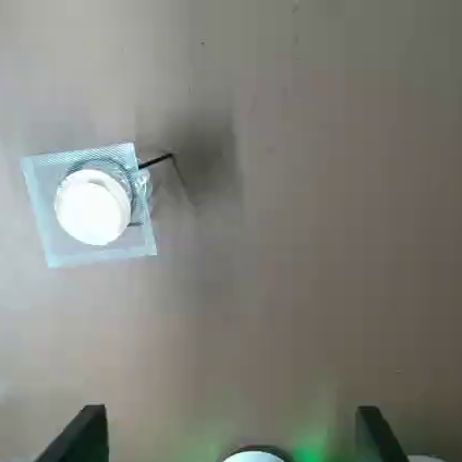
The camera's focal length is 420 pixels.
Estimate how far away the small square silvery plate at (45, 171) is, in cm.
47.6
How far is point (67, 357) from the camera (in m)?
0.672
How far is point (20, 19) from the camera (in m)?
0.523
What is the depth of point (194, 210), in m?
0.599
